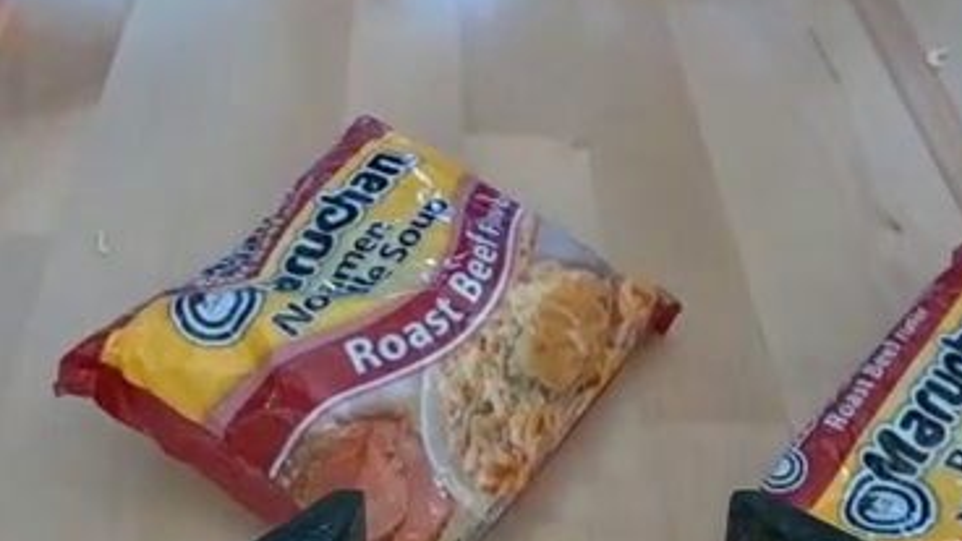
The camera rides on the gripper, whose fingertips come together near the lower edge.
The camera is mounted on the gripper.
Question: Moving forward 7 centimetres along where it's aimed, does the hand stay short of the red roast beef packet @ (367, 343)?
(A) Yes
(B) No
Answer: (A)

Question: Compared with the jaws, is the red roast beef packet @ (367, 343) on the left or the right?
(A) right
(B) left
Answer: (B)

